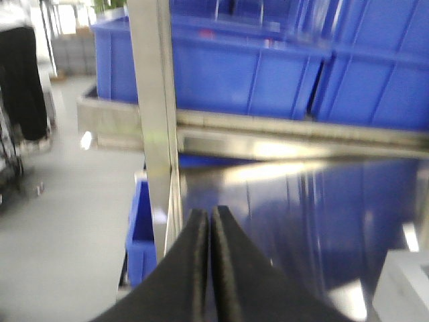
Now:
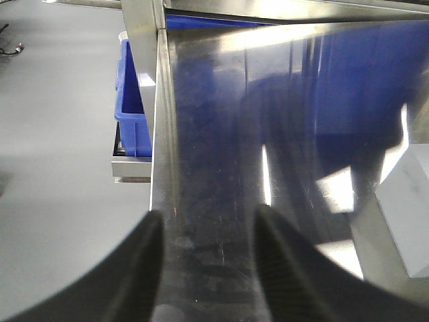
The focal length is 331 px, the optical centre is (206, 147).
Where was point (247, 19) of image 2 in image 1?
[247, 159]
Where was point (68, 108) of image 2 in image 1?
[77, 246]
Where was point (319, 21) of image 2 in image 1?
[308, 159]
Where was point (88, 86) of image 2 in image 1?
[100, 225]
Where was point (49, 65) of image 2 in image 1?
[65, 205]
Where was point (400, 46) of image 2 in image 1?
[381, 179]
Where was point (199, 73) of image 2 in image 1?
[207, 201]
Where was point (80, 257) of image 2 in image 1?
out of view
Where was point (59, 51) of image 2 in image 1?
[77, 192]
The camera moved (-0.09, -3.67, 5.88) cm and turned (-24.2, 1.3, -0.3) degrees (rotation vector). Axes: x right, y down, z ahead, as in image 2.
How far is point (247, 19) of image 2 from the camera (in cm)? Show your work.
Same point in image 1: (247, 159)
Lens distortion: small
With the camera's turn undone = (247, 159) rotated by (24.2, -1.3, 0.3) degrees = (243, 13)
Shift in y = 13 - 19 = -6 px, too small to triangulate
Estimated depth ≈ 57.2 cm
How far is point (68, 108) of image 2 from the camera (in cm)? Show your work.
Same point in image 1: (77, 246)
Lens distortion: small
With the camera's turn undone = (77, 246) rotated by (24.2, -1.3, 0.3) degrees = (73, 103)
Shift in x = 73 - 68 = 5 px, too small to triangulate
Estimated depth ≈ 153.6 cm
